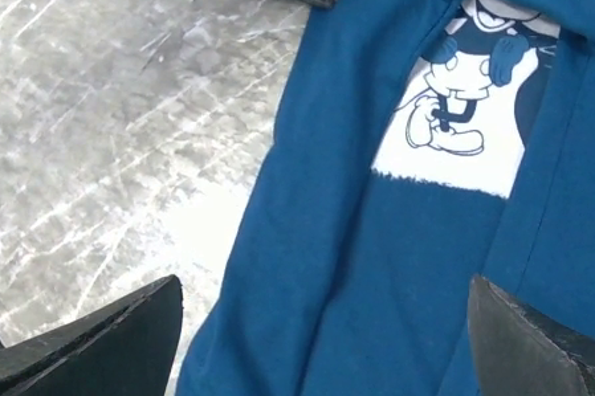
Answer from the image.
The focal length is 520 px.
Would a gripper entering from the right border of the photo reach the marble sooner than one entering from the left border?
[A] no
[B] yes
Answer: A
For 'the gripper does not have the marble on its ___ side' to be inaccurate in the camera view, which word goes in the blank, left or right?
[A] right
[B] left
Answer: B
